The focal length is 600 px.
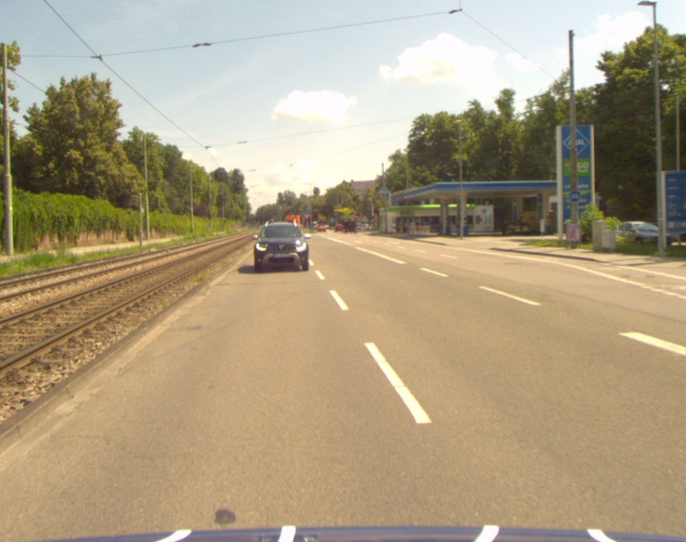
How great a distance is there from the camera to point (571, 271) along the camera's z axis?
2046cm

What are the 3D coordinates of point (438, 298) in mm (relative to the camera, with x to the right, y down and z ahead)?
(1884, 539, 12552)

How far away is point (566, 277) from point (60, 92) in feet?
159

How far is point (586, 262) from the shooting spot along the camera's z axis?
2541cm

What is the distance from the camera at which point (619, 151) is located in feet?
151

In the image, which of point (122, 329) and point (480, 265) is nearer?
point (122, 329)

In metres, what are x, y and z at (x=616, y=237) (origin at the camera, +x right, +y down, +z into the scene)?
(14.53, -1.91, 33.72)

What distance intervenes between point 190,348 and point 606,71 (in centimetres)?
5044

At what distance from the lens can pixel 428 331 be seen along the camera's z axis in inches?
361

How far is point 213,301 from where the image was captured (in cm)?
1274

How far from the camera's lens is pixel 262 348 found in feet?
26.1

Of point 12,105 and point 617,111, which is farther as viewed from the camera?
point 617,111

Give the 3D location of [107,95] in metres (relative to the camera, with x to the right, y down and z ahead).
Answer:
(-22.61, -16.67, 53.85)

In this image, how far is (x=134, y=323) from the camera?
10.4 meters

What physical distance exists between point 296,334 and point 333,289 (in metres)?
5.73

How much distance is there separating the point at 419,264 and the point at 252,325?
1417 centimetres

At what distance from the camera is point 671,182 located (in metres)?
26.4

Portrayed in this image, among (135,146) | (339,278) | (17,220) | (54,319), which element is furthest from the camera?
(135,146)

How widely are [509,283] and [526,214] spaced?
6557 centimetres

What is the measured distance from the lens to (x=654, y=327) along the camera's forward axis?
30.5 ft

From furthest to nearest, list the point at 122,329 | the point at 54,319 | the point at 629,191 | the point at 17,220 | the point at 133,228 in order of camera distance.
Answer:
the point at 133,228, the point at 629,191, the point at 17,220, the point at 54,319, the point at 122,329

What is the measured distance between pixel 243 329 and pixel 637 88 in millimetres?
43006

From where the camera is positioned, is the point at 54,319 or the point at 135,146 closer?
the point at 54,319
